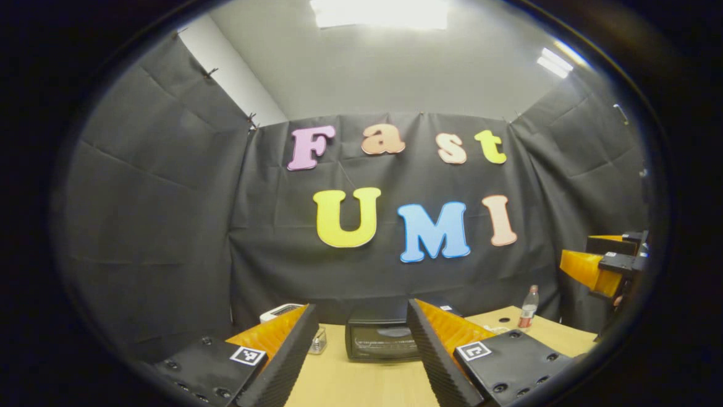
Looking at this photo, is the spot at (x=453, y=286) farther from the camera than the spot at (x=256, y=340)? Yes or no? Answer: yes
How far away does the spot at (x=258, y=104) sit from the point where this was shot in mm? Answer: ~1782 mm
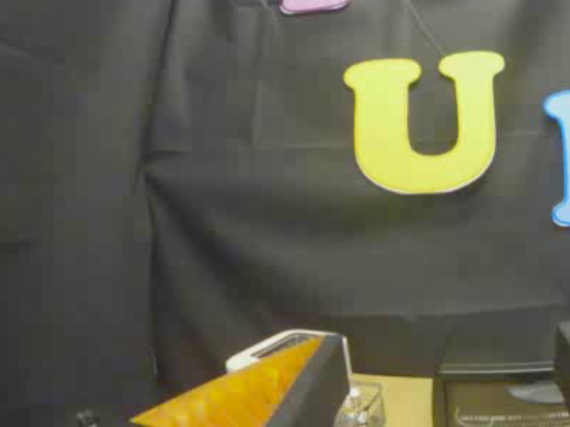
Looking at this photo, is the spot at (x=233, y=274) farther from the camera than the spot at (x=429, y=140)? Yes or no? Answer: yes
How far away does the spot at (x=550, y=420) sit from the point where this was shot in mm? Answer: ~490 mm
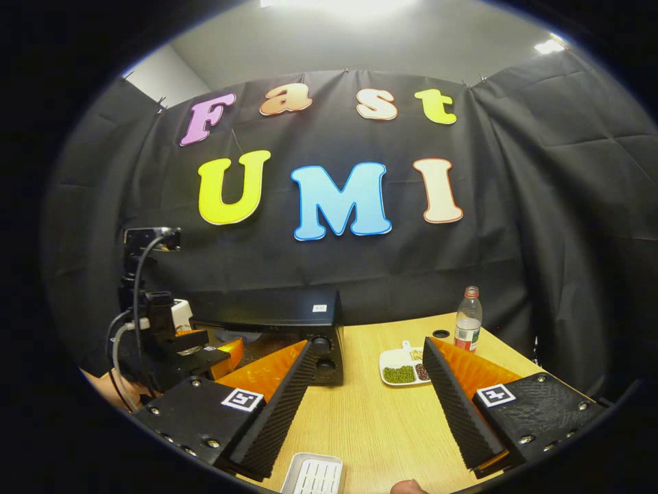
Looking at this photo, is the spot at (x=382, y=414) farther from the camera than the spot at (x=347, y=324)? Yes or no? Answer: no
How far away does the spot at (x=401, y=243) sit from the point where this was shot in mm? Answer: ~716 mm
